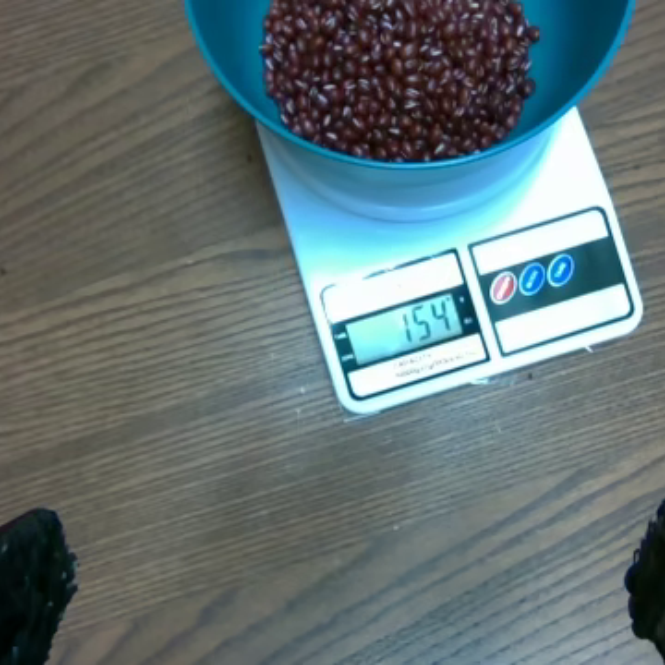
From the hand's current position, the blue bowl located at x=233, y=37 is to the left.
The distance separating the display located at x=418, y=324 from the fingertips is 194 mm.
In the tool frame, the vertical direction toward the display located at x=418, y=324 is down.
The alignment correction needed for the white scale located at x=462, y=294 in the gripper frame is 47 mm to the right and 36 mm down.
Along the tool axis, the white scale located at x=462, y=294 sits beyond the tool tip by 192 mm.
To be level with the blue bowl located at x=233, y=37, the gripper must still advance 206 mm.
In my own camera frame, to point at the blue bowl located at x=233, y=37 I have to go up.
